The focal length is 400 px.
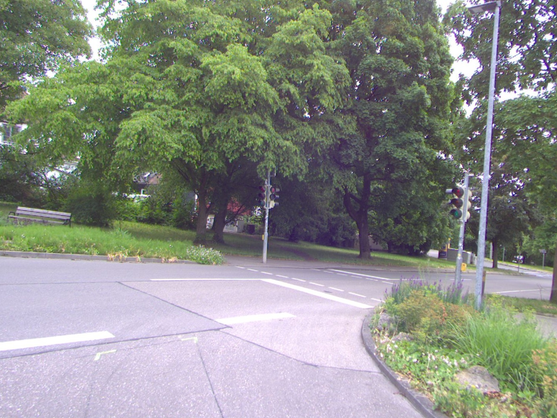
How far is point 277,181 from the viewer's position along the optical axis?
61.9ft

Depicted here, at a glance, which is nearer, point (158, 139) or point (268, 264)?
point (158, 139)

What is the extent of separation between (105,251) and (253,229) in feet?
109

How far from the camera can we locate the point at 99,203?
23657mm

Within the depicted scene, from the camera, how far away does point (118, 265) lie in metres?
10.3

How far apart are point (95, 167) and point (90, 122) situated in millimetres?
3306

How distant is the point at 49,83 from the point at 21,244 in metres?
8.80

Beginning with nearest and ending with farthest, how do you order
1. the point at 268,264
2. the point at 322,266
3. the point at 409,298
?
the point at 409,298
the point at 268,264
the point at 322,266

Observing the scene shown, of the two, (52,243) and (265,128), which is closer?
(52,243)

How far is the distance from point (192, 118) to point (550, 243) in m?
59.8

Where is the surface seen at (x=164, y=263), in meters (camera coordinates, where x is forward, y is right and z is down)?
(11.92, -3.36, 1.57)

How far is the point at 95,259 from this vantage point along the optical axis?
1068 cm

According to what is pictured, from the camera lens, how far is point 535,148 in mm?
9580

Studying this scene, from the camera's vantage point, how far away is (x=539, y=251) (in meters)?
61.2

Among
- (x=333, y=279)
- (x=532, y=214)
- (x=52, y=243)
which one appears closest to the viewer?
(x=52, y=243)

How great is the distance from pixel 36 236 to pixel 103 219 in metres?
13.7

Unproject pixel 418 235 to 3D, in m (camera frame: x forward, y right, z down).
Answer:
(30.01, 10.90, 2.02)

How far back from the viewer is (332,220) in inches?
1720

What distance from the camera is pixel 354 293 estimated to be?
33.5 ft

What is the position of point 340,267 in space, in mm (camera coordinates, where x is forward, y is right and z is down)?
(18296, 2914, 2643)

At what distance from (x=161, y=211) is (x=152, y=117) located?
68.7ft

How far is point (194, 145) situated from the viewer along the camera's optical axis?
1412cm

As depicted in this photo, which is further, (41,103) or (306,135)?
(306,135)
